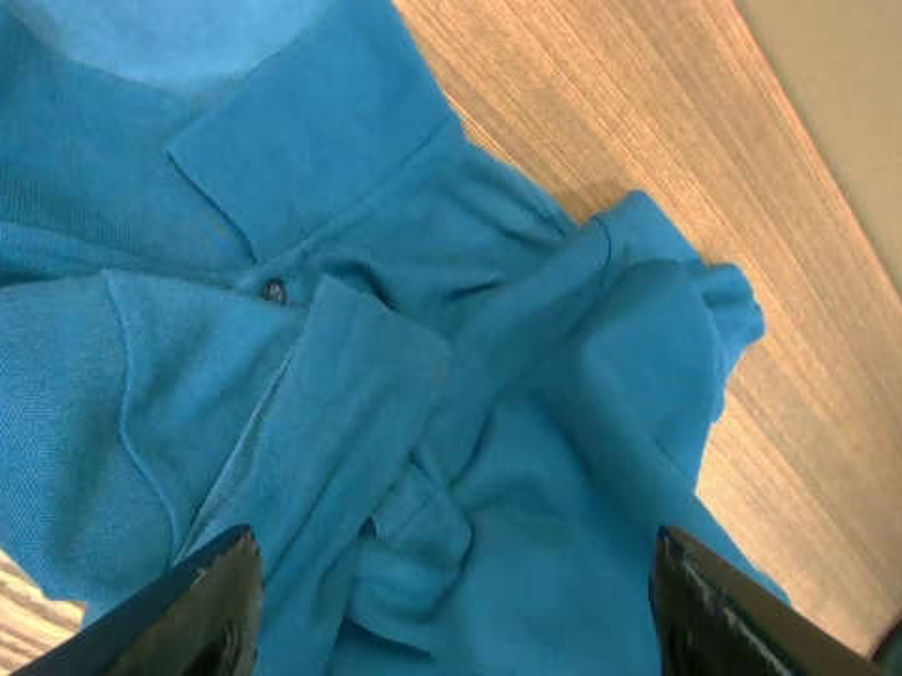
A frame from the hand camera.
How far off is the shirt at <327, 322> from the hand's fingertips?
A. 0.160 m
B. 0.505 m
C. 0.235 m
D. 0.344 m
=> A
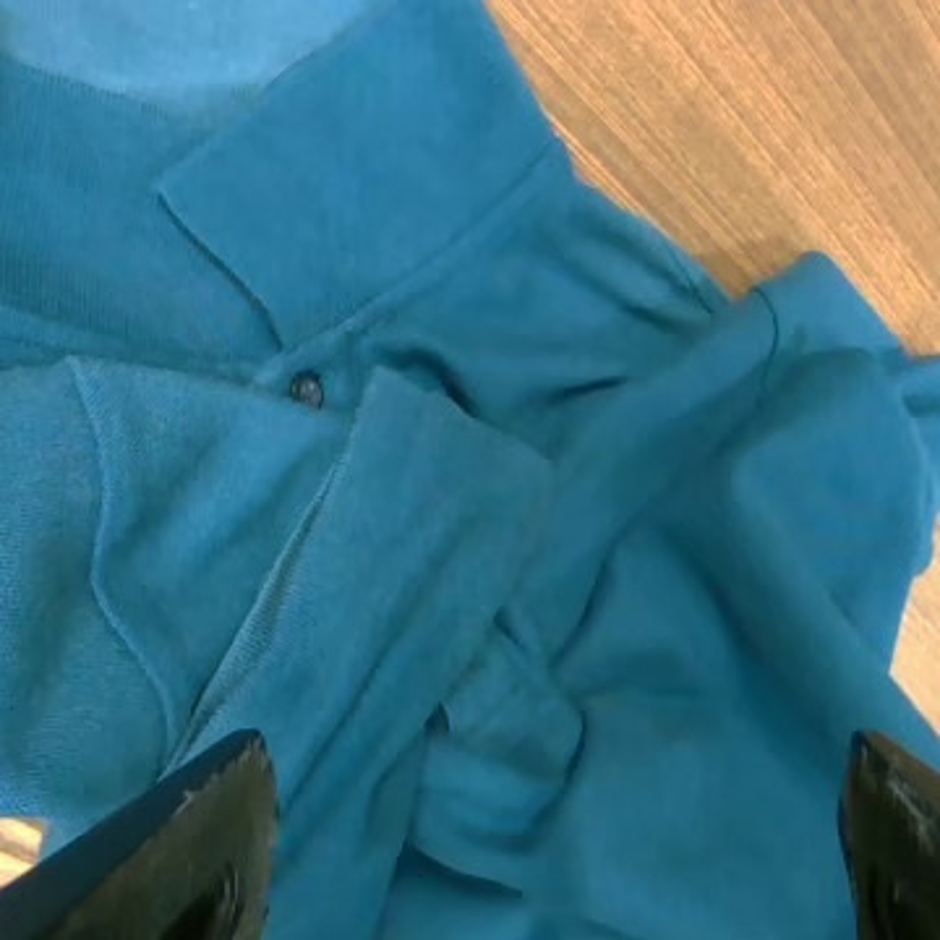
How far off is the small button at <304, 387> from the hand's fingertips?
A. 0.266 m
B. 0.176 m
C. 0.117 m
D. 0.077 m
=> B
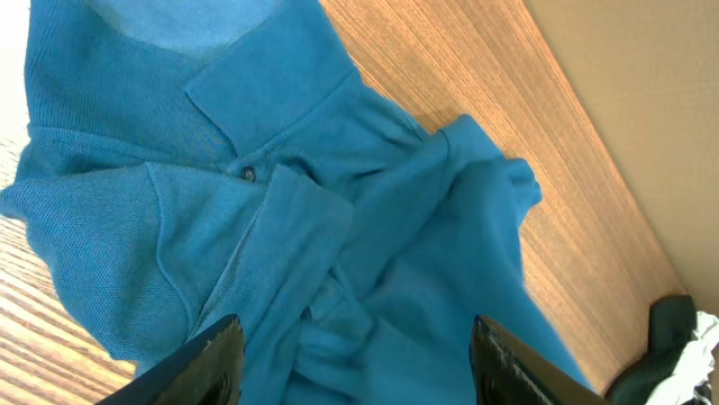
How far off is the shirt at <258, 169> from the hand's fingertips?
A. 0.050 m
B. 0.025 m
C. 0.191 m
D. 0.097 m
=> C
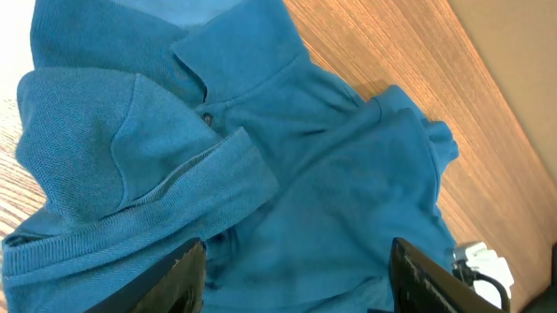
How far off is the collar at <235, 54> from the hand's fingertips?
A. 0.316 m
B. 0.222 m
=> B
